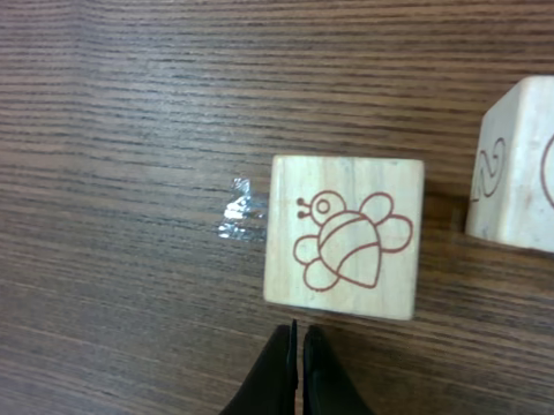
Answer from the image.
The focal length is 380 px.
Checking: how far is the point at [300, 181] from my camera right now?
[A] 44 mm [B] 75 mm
[B]
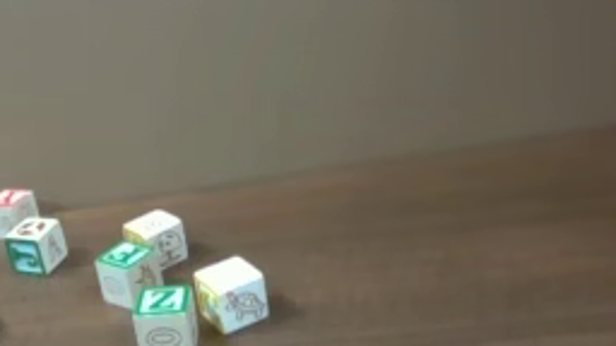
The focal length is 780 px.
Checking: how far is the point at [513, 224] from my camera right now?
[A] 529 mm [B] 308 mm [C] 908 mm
[A]
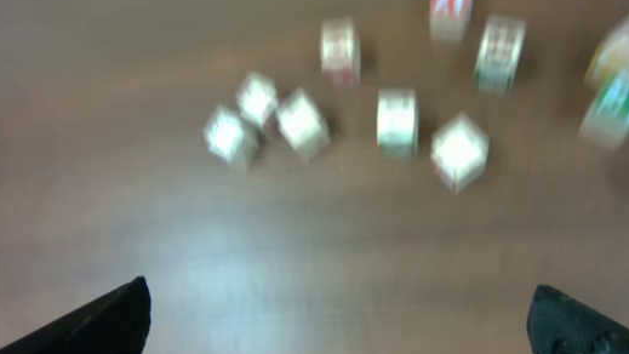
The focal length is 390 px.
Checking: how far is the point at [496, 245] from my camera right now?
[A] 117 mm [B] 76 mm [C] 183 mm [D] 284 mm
[D]
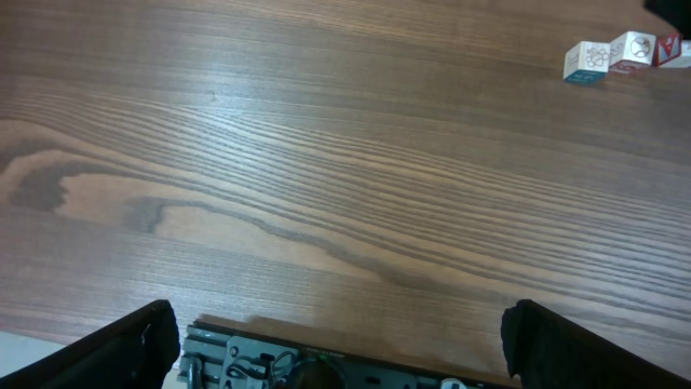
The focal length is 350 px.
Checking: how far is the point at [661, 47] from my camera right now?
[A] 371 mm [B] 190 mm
[A]
